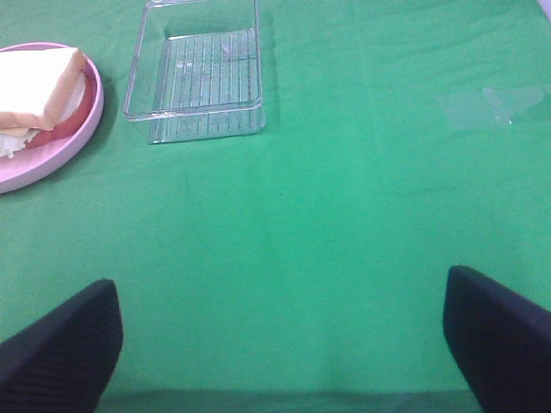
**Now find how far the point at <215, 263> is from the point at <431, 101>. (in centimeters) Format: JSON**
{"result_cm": 26.8}

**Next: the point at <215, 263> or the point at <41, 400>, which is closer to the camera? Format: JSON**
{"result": "point at <41, 400>"}

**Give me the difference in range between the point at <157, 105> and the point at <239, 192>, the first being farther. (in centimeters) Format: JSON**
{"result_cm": 7.4}

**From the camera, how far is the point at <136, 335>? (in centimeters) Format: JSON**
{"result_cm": 33.6}

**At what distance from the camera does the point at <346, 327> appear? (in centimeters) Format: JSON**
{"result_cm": 32.3}

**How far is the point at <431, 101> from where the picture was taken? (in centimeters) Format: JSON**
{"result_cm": 43.6}

